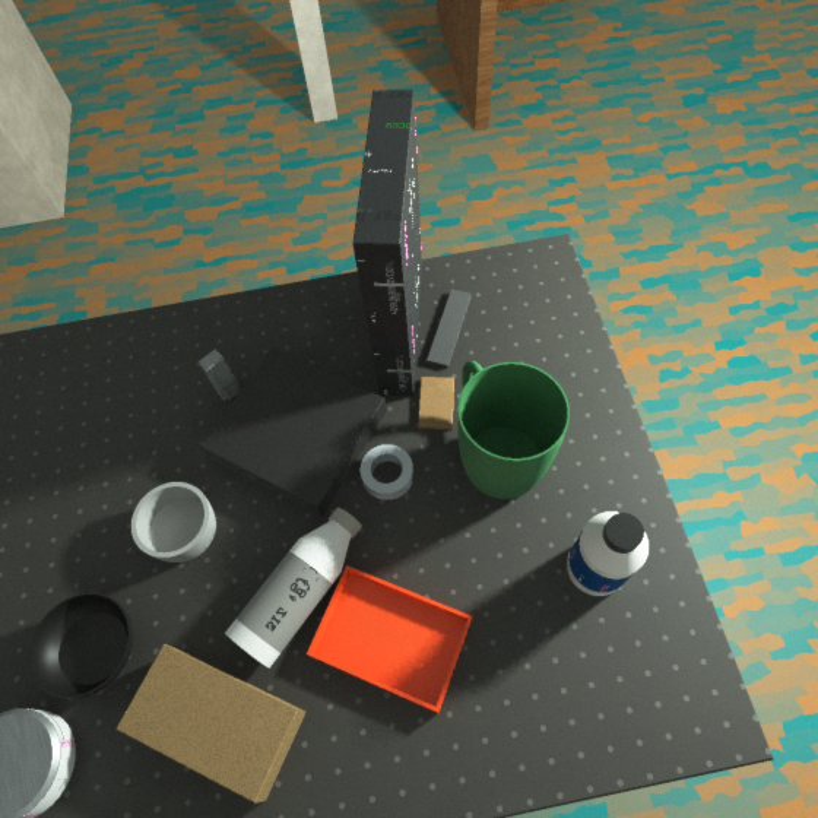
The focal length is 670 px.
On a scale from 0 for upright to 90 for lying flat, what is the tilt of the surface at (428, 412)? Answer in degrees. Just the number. 90
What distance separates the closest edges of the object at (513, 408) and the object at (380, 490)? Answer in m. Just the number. 0.049
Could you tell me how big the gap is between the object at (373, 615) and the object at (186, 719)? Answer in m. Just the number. 0.042
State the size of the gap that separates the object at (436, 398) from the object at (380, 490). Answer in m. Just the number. 0.035
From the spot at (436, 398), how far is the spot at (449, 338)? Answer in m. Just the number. 0.077
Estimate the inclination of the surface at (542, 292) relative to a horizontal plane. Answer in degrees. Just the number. 0
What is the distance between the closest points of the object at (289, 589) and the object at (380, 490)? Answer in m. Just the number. 0.036
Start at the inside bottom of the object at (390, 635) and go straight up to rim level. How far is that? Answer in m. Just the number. 0.013
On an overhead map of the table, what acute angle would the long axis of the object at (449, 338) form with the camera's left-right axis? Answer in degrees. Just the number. 73
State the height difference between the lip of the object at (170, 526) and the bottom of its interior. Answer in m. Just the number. 0.027
